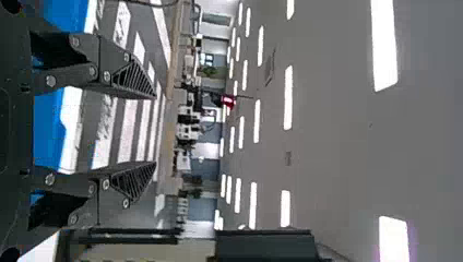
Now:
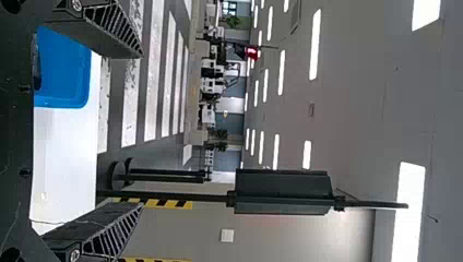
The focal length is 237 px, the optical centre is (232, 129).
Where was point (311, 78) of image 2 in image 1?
[286, 127]
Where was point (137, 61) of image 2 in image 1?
[112, 110]
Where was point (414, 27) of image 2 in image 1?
[377, 88]
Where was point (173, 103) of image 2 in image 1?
[147, 150]
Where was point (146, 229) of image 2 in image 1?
out of view
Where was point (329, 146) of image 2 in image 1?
[307, 197]
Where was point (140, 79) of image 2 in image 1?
[114, 128]
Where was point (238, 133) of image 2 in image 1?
[214, 179]
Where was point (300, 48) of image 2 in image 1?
[275, 99]
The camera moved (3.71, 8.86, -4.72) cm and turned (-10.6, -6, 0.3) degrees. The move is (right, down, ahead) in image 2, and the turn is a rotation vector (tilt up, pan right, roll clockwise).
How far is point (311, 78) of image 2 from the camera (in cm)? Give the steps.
Match in image 1: (286, 127)
Lens distortion: small
Without the rotation = (286, 127) rotated by (10.6, 6, -0.3) degrees = (314, 81)
Parallax in x = 314 - 311 = 3 px, too small to triangulate
Depth by eye: about 426.3 cm
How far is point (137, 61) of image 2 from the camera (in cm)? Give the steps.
Match in image 1: (112, 110)
Lens distortion: small
Without the rotation = (112, 110) rotated by (10.6, 6, -0.3) degrees = (138, 67)
Parallax in y = 67 - 61 = 6 px, too small to triangulate
Depth by eye: about 262.2 cm
